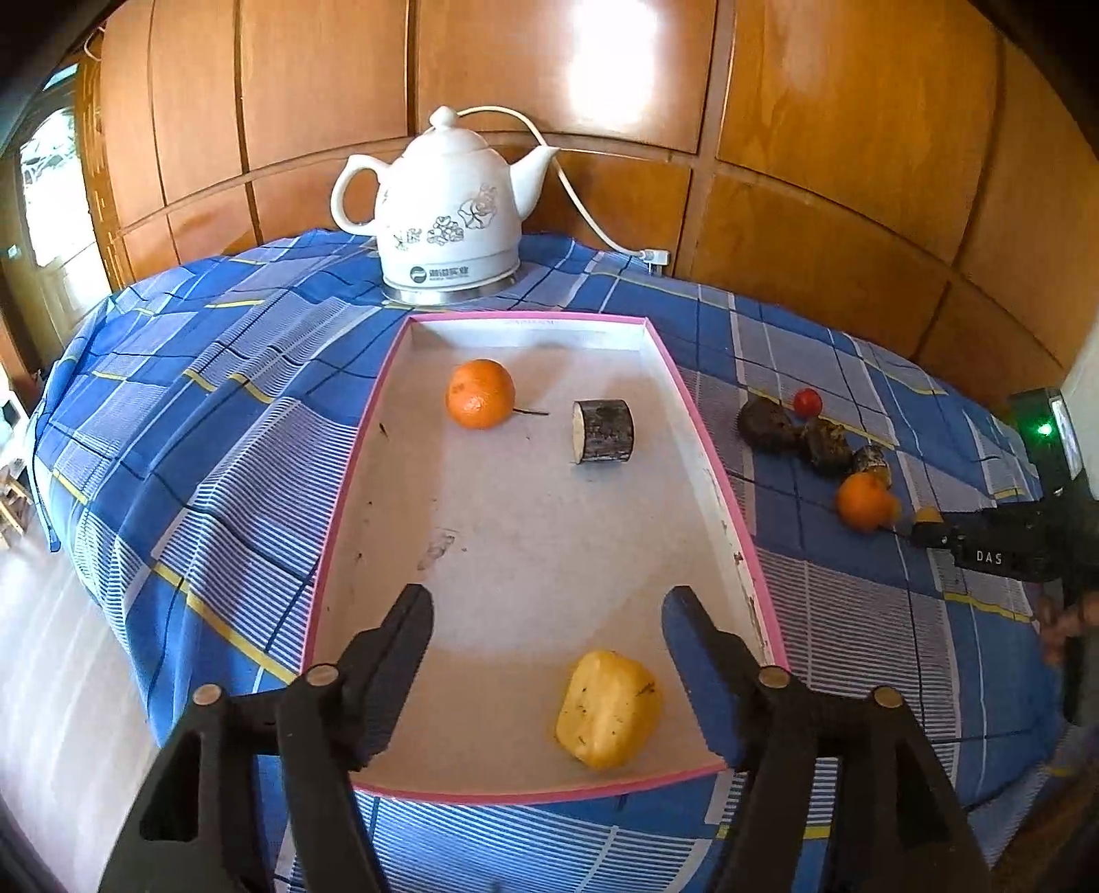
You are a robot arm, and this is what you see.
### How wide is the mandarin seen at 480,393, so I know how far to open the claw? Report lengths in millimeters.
40

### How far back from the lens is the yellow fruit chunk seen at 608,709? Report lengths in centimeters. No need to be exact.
13

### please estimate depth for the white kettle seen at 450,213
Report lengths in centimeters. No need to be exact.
31

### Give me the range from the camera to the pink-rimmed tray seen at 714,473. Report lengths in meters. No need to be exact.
0.21

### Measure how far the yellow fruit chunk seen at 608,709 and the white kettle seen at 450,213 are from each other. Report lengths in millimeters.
377

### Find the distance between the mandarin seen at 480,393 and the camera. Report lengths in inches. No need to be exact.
9

